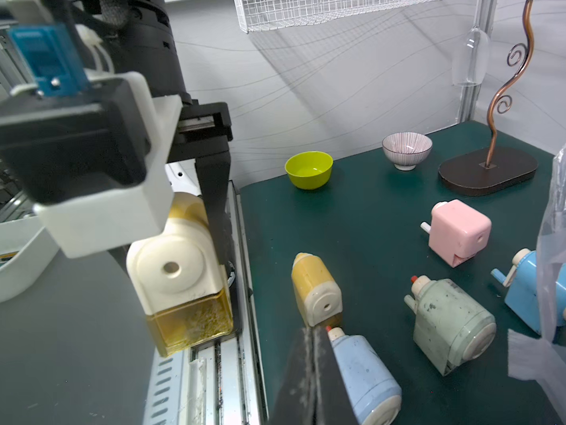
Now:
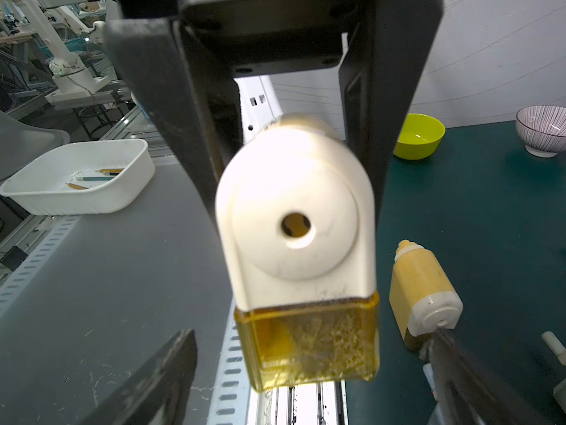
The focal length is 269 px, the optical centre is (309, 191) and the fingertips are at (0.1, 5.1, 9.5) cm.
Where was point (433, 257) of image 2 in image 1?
[318, 260]
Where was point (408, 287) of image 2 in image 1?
[300, 286]
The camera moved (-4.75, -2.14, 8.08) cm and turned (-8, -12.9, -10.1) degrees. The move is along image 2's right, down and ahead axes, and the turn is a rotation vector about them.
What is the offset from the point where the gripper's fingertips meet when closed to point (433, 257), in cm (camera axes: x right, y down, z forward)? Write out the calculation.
Same point in image 1: (318, 260)
Lens distortion: small
With the camera's turn undone = (318, 260) rotated by (8, 12.9, 10.1) degrees = (370, 228)
Shift in x = 370 - 433 = -63 px
Pixels from centre = 370 - 309 = 61 px
Depth = (focal length * move right - pixels from centre * move ahead) / shift = (269 * (-4.75) - 61 * 8.08) / (-63) = (-1277.75 - 492.88) / (-63) = -1770.63 / (-63) = 28.1 cm
Right of the camera ~ 12.9 cm
Down from the camera ~ 6.5 cm
Offset = (right, down, depth) - fingertips = (12.9, 6.5, 28.1) - (0.1, 5.1, 9.5) = (12.8, 1.4, 18.6) cm
Between the fingers? no
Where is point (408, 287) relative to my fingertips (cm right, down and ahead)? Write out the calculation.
Same point in image 1: (300, 286)
Lens distortion: small
With the camera's turn undone = (300, 286) rotated by (8, 12.9, 10.1) degrees = (347, 249)
Shift in x = 347 - 408 = -61 px
Pixels from centre = 347 - 309 = 38 px
Depth = (focal length * move right - pixels from centre * move ahead) / shift = (269 * (-4.75) - 38 * 8.08) / (-61) = (-1277.75 - 307.04) / (-61) = -1584.79 / (-61) = 26.0 cm
Right of the camera ~ 9.6 cm
Down from the camera ~ 8.7 cm
Offset = (right, down, depth) - fingertips = (9.6, 8.7, 26.0) - (0.1, 5.1, 9.5) = (9.5, 3.6, 16.5) cm
Between the fingers? no
